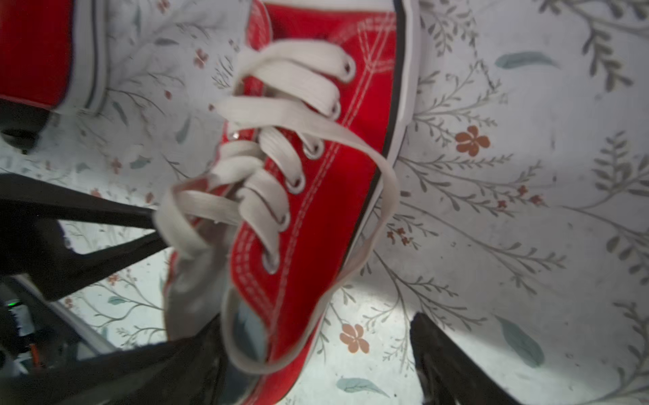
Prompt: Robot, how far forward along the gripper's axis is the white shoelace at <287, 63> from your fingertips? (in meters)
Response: 0.040

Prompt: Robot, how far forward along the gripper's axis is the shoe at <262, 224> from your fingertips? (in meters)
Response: 0.007

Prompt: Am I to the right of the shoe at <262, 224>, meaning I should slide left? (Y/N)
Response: Y

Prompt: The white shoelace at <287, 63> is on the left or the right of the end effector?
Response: left

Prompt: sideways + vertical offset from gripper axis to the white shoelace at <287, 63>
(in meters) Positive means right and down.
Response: -0.014, -0.092

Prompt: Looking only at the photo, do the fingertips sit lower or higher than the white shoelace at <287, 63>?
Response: lower

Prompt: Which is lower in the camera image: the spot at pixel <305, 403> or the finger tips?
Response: the spot at pixel <305, 403>

